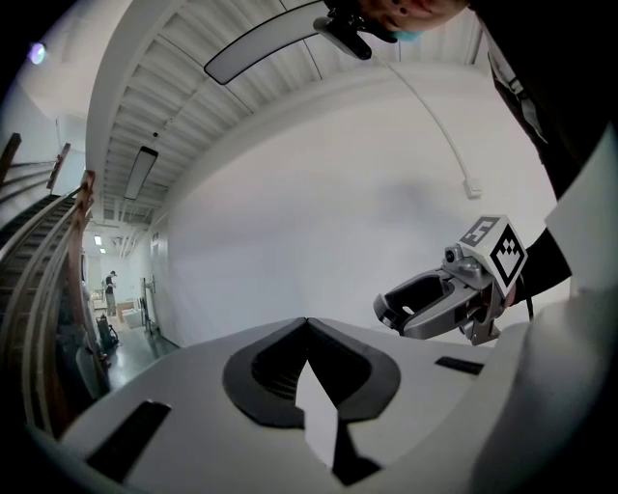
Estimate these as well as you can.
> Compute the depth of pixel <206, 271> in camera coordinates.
About 46 inches
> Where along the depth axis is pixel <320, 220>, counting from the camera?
About 30 inches
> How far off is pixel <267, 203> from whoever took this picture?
About 36 inches
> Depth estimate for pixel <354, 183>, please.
About 28 inches
